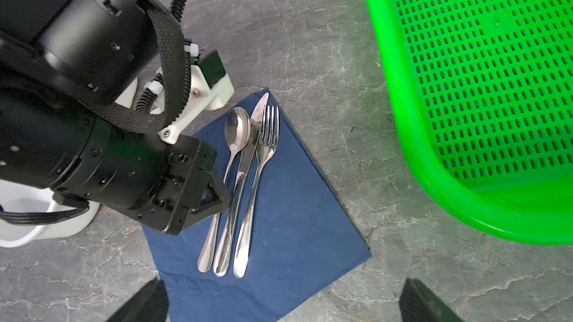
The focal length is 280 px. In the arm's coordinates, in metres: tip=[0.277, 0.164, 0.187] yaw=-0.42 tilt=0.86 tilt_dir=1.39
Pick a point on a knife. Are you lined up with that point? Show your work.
Knife: pixel (225, 243)
Spot straight below the gripper: (331, 266)
Error right in the picture ~ -0.106 m
Error up in the picture ~ 0.019 m
Picture right, in the arm's axes = (cos(yaw), sin(yaw)) = (cos(-0.42), sin(-0.42)) = (0.913, -0.408)
Picture up, in the arm's axes = (-sin(yaw), cos(yaw)) = (0.408, 0.913)
Move = error right * picture right + error up * picture up = -0.106 * (0.913, -0.408) + 0.019 * (0.408, 0.913) = (-0.089, 0.061) m
New position = tip + move = (0.277, 0.164) + (-0.089, 0.061) = (0.188, 0.225) m
Length of the move = sqrt((-0.089)**2 + 0.061**2) = 0.108 m
Lined up (within 0.02 m)? 0.108 >= 0.02, so no
